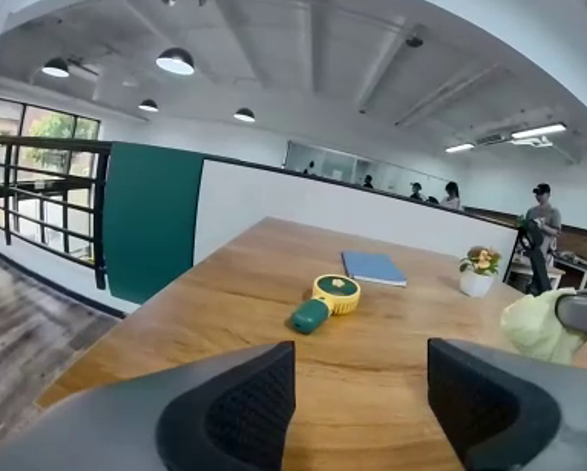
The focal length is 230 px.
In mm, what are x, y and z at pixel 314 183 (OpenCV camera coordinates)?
(93, -240, 1060)

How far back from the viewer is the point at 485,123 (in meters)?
3.567

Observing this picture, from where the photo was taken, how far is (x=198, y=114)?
5369 millimetres

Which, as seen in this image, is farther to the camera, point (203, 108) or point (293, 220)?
point (203, 108)

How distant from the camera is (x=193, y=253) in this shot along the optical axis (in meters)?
1.224

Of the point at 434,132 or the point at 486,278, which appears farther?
the point at 434,132

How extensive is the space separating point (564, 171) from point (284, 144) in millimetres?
6351

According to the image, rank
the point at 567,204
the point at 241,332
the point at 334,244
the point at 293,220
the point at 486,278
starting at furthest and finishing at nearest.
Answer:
the point at 567,204 → the point at 293,220 → the point at 334,244 → the point at 486,278 → the point at 241,332

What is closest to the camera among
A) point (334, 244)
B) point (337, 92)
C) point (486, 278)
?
point (486, 278)

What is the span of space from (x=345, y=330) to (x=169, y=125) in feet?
22.097

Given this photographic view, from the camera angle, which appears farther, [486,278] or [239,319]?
[486,278]

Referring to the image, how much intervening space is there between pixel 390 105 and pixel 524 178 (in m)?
3.623

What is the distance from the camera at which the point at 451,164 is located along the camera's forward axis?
16.456 feet

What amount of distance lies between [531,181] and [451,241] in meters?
4.930

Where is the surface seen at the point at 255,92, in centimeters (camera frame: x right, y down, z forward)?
(-106.8, -339.7, 525.1)

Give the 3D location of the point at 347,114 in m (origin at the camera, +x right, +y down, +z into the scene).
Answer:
(1.184, -2.971, 5.171)

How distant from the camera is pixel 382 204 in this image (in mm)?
1043

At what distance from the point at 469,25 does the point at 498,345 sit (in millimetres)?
1762

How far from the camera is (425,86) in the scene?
11.126 ft

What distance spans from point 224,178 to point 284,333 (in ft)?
3.091

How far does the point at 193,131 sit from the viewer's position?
216.52 inches

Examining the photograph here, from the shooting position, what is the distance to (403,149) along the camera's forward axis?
517.2 centimetres

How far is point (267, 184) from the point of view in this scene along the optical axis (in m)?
1.086
